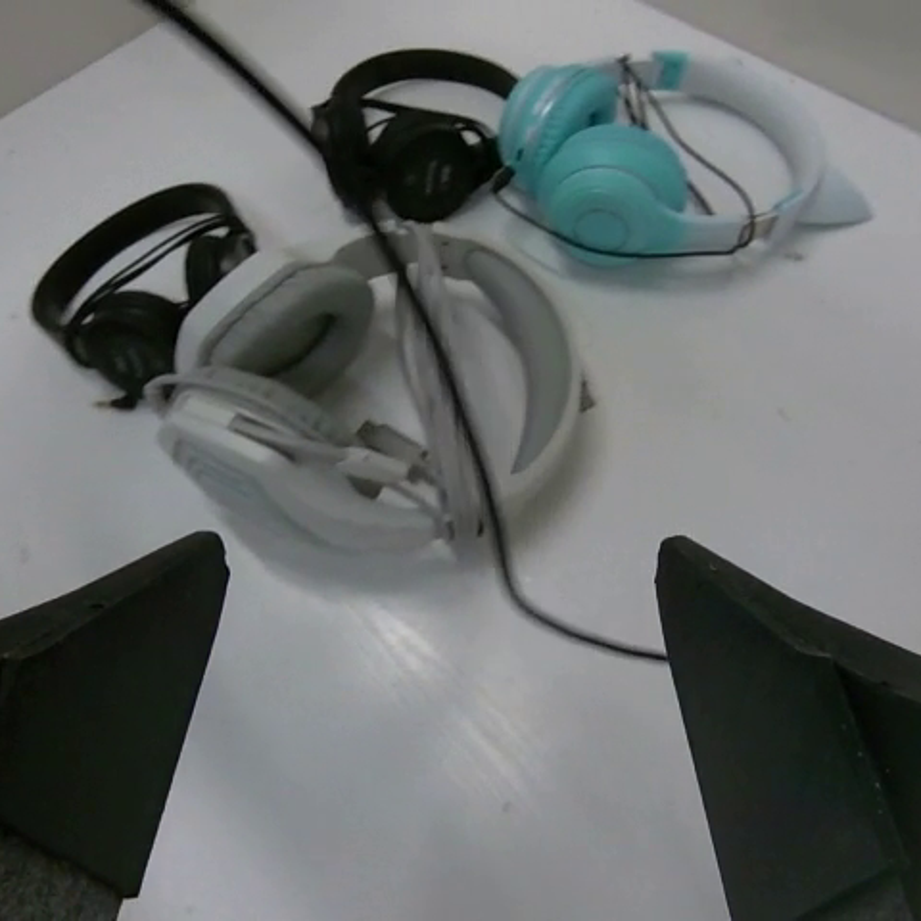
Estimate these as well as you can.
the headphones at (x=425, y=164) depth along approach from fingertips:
0.371m.
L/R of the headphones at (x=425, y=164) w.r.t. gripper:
Left.
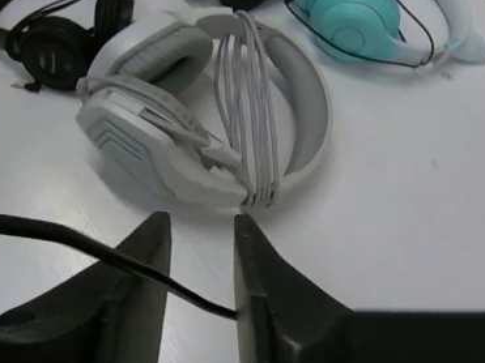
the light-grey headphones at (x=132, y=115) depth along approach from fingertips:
0.186m.
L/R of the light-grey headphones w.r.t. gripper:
Left.
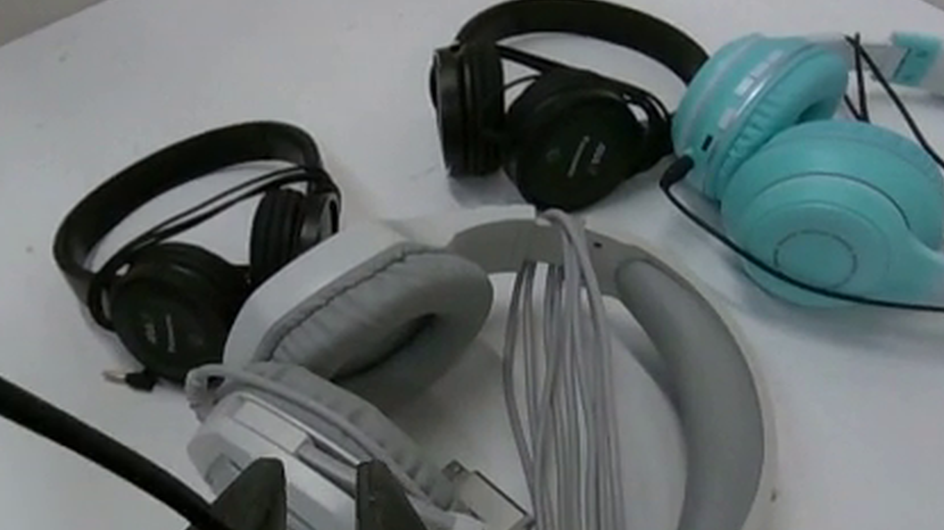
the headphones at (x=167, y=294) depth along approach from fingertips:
0.199m.
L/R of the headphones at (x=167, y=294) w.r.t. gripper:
Left.
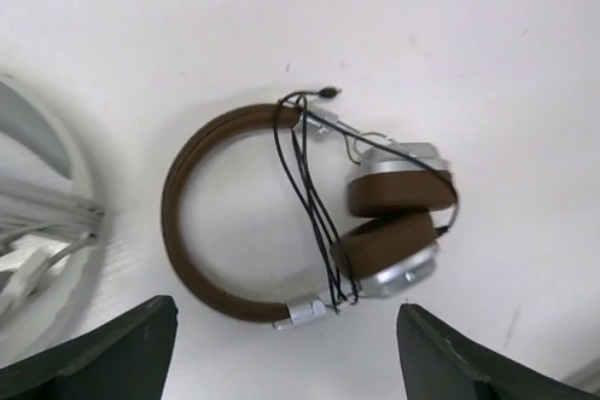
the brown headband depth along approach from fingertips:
0.199m.
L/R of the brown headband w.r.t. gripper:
Left.
